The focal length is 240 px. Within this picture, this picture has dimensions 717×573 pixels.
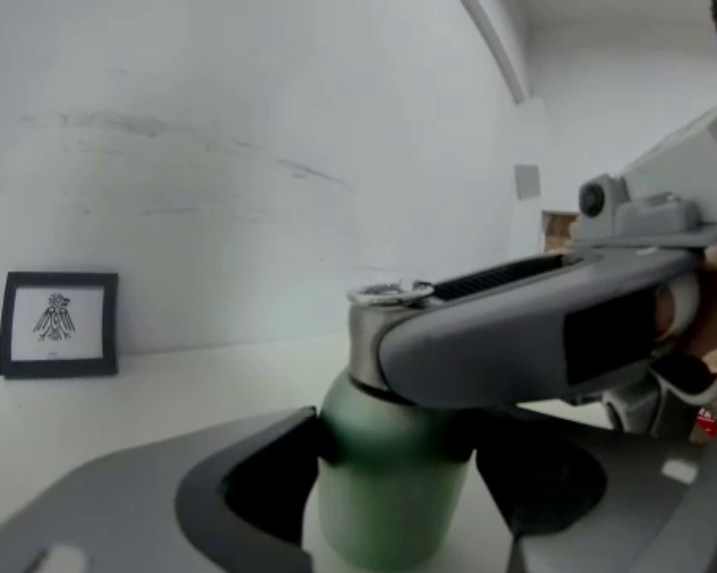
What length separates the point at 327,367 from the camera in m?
0.331

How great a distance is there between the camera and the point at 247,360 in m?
0.305

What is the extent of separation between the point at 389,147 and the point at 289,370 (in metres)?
0.478

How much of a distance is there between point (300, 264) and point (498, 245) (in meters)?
1.046

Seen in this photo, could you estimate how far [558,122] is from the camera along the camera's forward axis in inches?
37.42

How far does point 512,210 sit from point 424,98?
97.7 centimetres

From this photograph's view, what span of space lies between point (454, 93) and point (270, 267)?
0.779 metres

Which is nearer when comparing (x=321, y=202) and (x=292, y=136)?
(x=292, y=136)

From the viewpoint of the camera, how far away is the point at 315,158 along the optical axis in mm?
376

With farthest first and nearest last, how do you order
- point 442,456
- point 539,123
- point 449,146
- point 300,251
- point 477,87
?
point 539,123, point 477,87, point 449,146, point 300,251, point 442,456

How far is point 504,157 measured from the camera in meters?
0.994

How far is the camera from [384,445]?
7.8 cm

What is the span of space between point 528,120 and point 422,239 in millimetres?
1282

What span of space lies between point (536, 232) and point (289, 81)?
144.5cm

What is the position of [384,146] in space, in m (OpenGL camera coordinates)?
(0.050, 0.304, -0.470)

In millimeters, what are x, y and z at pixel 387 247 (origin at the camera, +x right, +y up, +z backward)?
(65, 90, -529)

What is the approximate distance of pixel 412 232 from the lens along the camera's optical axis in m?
0.584

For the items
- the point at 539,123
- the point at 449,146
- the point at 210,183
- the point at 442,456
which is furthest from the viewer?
the point at 539,123

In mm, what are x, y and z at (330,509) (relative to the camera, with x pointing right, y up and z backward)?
(-18, -113, -95)

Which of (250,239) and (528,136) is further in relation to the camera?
(528,136)

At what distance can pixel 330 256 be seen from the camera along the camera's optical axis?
17.12 inches

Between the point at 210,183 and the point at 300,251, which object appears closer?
the point at 210,183

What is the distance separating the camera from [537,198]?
1.117 metres
